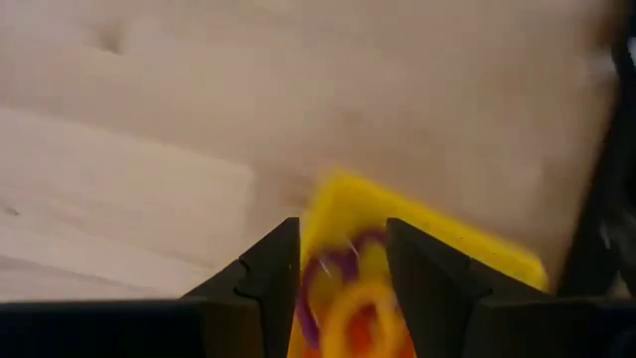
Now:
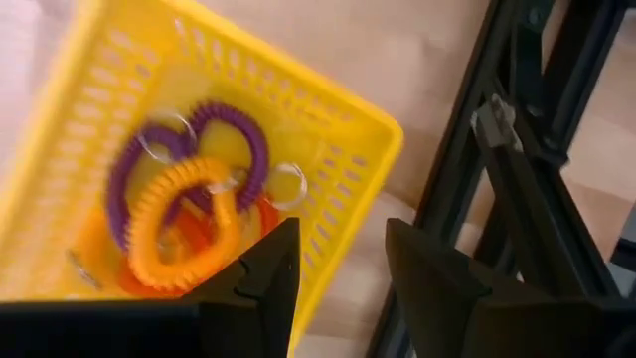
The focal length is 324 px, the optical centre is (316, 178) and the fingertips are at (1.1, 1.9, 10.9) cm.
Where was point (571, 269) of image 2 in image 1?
out of view
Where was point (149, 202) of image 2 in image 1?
[334, 313]
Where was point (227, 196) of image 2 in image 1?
[386, 308]
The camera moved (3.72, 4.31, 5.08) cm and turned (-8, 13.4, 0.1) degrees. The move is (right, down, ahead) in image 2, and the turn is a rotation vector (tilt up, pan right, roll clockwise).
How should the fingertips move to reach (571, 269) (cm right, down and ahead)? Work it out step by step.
Match in image 1: out of view, so can't triangulate
Estimated depth ~ 11.1 cm
Right of the camera ~ 8.9 cm
Down from the camera ~ 3.2 cm
Offset = (right, down, depth) - fingertips = (8.9, 3.2, 11.1) - (1.1, 1.9, 10.9) = (7.8, 1.3, 0.2) cm
Between the fingers? no
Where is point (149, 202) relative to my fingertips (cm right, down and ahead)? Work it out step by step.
Match in image 1: (334, 313)
Lens distortion: small
Corrected for the turn = (334, 313) rotated by (8, -13.4, -0.1) degrees = (259, 264)
Parallax in x = 259 - 149 = 110 px
Pixels from centre = 259 - 316 = -57 px
Depth = (focal length * move right - pixels from centre * move ahead) / parallax = (324 * 3.72 - (-57) * 5.08) / 110 = (1205.28 - (-289.56)) / 110 = 1494.84 / 110 = 13.6 cm
Right of the camera = (x - centre x) * depth / focal length = (149 - 316) * 13.6 / 324 = -7.0 cm
Down from the camera = (y - centre y) * depth / focal length = (202 - 178) * 13.6 / 324 = 1.0 cm
Offset = (right, down, depth) - fingertips = (-7.0, 1.0, 13.6) - (1.1, 1.9, 10.9) = (-8.1, -0.9, 2.7) cm
Between the fingers? no
